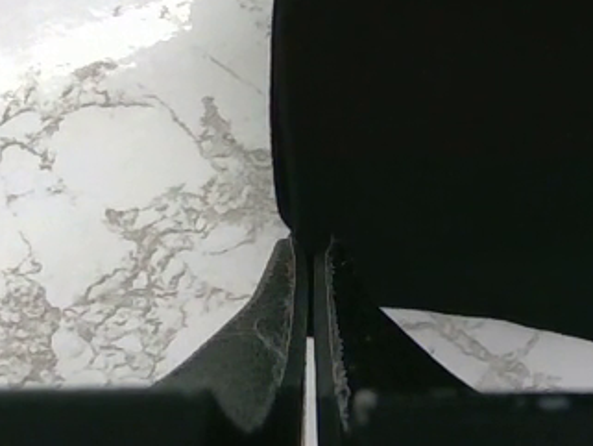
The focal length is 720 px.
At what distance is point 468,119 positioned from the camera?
5.88 inches

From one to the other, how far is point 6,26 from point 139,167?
39 millimetres

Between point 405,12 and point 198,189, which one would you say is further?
point 198,189

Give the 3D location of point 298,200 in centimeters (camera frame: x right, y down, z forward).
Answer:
(0.1, -0.5, 15.9)

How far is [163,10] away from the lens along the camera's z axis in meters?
0.141

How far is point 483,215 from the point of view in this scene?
0.160m

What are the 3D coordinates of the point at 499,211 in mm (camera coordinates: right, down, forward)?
(45, -3, 160)

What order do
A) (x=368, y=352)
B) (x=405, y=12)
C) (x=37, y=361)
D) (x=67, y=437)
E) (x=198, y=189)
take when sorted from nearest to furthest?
(x=67, y=437) < (x=368, y=352) < (x=405, y=12) < (x=198, y=189) < (x=37, y=361)

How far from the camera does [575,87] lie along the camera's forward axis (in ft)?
0.477

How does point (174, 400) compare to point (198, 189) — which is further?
point (198, 189)

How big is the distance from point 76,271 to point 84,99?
0.042 meters

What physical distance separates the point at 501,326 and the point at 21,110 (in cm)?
12.1

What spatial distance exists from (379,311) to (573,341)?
9.6cm

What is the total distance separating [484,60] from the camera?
0.469 ft

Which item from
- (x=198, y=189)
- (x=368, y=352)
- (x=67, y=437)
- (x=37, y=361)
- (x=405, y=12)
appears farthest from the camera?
(x=37, y=361)

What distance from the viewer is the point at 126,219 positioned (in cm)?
16.3

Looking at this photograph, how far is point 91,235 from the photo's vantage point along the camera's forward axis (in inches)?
6.49

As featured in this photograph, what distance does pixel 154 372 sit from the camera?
0.184 metres

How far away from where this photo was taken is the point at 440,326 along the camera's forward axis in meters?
0.178

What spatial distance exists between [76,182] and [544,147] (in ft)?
0.332

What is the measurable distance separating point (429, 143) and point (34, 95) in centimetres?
8.3

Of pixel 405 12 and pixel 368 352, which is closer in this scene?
pixel 368 352

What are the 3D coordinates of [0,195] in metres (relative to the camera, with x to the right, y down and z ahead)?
(-0.064, -0.006, 0.160)
